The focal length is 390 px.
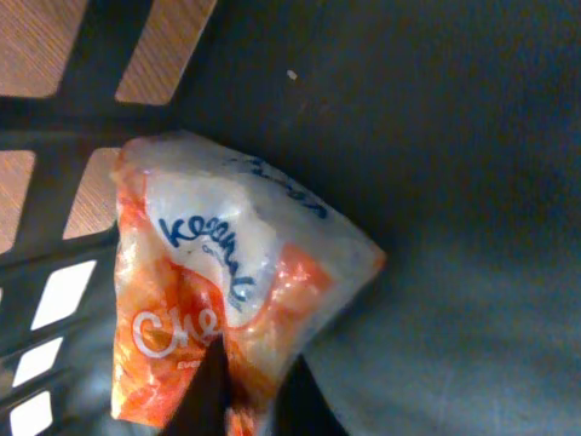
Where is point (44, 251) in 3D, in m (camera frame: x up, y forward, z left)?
(-0.007, 0.079, 0.052)

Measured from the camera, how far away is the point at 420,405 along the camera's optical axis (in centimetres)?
8.9

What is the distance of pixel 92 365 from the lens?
130 millimetres

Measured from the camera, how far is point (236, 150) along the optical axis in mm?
86

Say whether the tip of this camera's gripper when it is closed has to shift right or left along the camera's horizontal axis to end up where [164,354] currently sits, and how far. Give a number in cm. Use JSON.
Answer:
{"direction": "left", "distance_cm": 1.8}

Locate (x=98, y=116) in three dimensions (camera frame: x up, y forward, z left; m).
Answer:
(0.017, 0.065, 0.033)

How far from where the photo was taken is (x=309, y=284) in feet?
0.226

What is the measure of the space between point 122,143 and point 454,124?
6.0 centimetres

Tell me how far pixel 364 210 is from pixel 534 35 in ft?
0.130

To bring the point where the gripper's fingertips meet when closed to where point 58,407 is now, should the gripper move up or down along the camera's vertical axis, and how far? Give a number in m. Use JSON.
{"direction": "down", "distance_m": 0.034}

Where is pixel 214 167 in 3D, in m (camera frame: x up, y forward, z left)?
(0.010, 0.075, 0.015)

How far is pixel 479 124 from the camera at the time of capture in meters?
0.070

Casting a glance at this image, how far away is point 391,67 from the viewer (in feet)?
0.237

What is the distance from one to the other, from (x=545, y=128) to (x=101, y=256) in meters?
0.096

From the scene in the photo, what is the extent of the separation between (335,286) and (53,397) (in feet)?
0.394

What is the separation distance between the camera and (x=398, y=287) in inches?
3.27

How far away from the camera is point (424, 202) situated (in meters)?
0.077

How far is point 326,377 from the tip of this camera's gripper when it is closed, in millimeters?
18

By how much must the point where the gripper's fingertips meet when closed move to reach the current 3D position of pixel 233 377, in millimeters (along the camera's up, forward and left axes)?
(4, -22, 2)

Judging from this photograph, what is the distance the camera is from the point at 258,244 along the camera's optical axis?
7.0 cm
